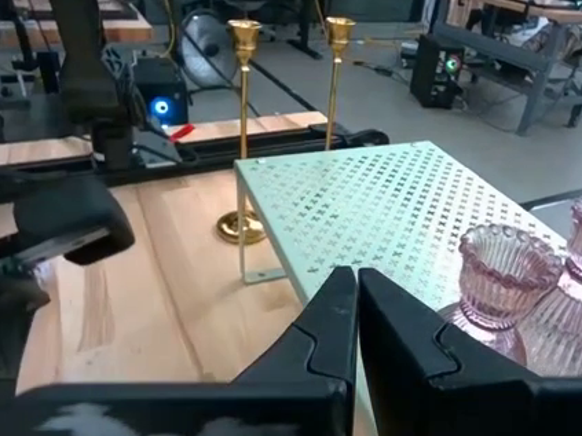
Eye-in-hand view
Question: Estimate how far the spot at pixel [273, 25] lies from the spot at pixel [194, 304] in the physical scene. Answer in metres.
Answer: 4.871 metres

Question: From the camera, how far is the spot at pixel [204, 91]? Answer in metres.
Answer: 3.430 metres

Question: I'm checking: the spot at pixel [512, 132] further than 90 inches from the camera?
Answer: Yes

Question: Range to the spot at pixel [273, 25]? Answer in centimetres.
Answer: 481.5 centimetres

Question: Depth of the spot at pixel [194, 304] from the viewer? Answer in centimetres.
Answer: 45.1 centimetres

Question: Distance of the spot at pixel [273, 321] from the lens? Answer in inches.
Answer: 17.2 inches

